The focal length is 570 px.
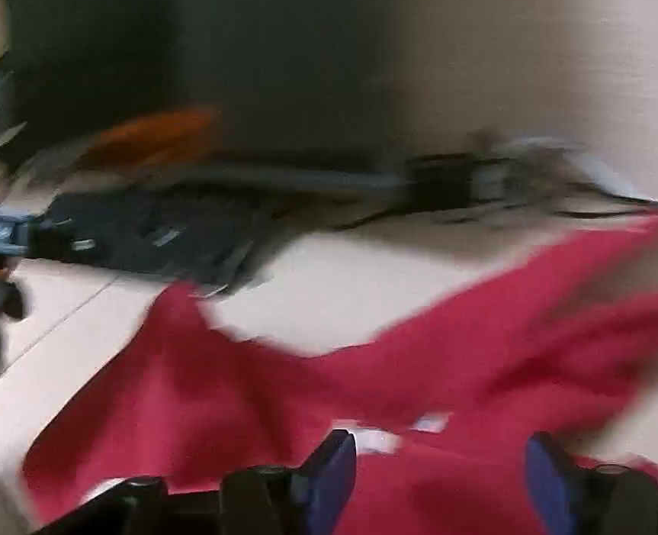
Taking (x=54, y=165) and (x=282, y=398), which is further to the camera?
(x=54, y=165)

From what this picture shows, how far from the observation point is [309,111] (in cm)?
48.3

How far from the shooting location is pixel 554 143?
0.55 m

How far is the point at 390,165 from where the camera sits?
17.98 inches

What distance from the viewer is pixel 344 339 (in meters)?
0.45

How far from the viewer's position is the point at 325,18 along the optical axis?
0.43 meters

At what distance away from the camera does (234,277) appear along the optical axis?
56.3 cm

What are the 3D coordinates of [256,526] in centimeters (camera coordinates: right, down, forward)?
(-1.2, 3.7, 7.7)

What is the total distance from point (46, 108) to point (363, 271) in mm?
555

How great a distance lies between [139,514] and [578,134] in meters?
0.58

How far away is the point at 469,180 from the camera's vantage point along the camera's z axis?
588 millimetres

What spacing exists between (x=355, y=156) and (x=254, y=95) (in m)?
0.12

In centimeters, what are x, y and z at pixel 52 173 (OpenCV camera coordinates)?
(-43.0, -14.8, 80.1)

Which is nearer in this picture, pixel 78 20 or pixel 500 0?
pixel 500 0

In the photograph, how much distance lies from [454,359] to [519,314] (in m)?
0.05

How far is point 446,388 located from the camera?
32.9 cm

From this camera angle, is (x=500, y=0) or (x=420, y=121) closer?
(x=500, y=0)
